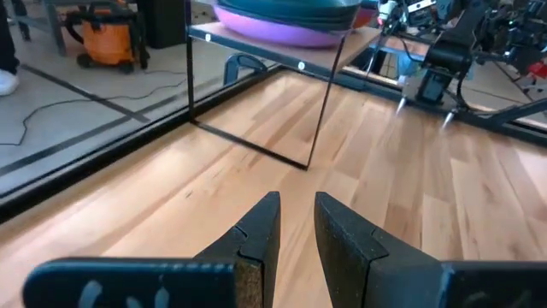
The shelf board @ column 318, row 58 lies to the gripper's right.
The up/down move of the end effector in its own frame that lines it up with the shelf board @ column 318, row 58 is 0.05 m up.
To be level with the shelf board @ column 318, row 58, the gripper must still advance 0.24 m.
